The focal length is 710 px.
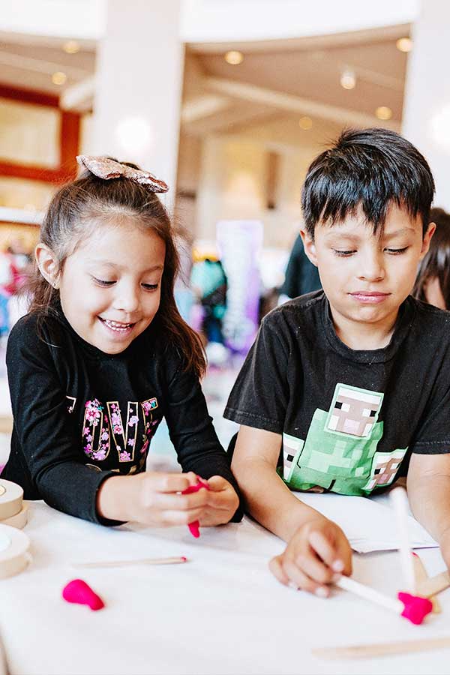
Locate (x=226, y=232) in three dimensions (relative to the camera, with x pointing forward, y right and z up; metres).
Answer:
(6.92, 0.01, 1.03)

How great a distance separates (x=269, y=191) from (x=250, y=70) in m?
3.31

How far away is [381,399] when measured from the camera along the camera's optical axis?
1.00 m

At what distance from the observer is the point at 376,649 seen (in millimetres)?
544

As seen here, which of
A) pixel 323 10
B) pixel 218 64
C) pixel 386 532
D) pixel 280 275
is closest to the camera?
pixel 386 532

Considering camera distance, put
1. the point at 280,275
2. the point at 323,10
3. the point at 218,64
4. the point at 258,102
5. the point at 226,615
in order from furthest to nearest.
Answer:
the point at 280,275 → the point at 258,102 → the point at 218,64 → the point at 323,10 → the point at 226,615

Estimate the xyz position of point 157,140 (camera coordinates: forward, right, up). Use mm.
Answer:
(5188, -498, 1444)

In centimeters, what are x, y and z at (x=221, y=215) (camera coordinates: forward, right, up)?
(916, -4, 158)

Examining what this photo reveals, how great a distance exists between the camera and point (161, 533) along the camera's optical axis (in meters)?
0.77

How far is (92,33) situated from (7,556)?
205 inches

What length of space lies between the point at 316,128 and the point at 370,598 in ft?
25.9

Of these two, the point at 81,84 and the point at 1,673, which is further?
the point at 81,84

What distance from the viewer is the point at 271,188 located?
9.31m

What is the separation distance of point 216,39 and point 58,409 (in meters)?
4.70

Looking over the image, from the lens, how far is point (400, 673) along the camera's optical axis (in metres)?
0.52

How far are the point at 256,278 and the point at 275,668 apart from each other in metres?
6.35

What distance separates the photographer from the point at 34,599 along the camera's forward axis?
585mm

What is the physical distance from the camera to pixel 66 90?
6.96m

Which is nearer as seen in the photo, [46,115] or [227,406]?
[227,406]

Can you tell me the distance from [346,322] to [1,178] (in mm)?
6747

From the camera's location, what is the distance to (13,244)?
17.3 ft

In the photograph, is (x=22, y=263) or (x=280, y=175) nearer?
(x=22, y=263)

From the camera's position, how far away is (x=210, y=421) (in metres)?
1.07
